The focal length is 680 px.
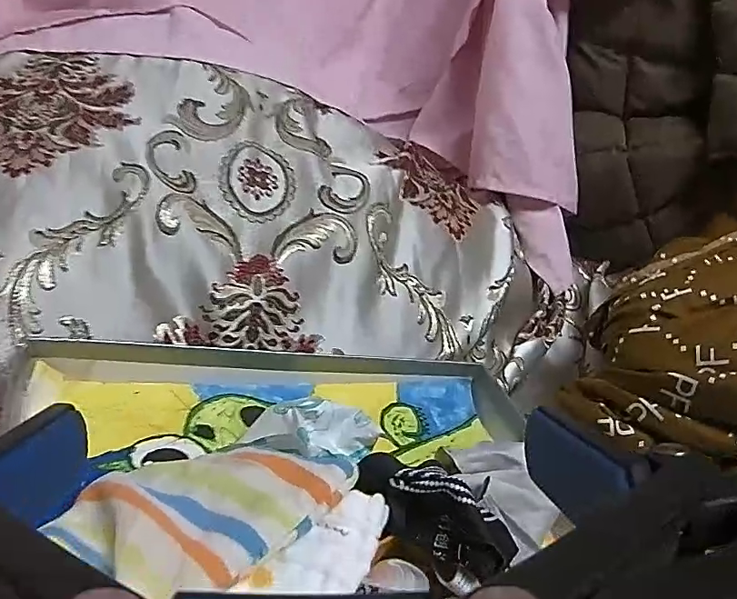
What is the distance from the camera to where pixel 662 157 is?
69.0cm

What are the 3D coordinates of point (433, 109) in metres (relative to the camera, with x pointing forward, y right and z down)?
(0.830, 0.084, -0.237)

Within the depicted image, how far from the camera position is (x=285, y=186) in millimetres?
549

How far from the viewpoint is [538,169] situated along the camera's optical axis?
0.70m

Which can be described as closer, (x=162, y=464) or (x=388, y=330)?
(x=162, y=464)

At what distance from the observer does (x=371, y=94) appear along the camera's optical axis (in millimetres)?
879

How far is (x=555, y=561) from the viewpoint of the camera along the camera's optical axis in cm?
7.2

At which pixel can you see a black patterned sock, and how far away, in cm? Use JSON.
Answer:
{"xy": [435, 503], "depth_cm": 33.6}

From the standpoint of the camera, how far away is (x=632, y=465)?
104 mm

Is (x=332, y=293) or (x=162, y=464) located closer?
(x=162, y=464)

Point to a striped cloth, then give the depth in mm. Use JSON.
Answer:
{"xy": [199, 512], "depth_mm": 289}

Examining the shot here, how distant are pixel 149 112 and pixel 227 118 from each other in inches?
2.74

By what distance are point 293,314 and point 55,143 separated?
22.9cm

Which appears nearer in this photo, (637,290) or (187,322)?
(187,322)

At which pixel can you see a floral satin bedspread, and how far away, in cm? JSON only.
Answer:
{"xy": [117, 184], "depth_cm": 47.4}

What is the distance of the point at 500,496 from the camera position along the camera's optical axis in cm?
39.9

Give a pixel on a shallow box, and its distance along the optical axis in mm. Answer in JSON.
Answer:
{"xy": [253, 363], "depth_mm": 461}

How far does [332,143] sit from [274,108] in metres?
0.06

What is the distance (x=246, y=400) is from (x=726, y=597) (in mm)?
415

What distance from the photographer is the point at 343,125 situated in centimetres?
64.4

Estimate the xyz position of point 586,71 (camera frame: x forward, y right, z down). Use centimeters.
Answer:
(73.8, 26.0, -26.1)
